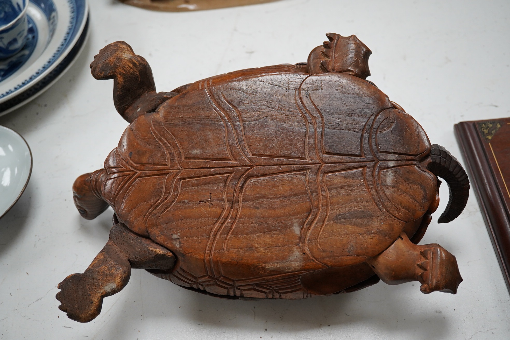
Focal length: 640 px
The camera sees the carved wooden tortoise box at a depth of fifty-nine centimetres.
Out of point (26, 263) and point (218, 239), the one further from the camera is point (26, 263).
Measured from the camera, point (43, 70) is seventy-eight centimetres away.
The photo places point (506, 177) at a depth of seventy-one centimetres.
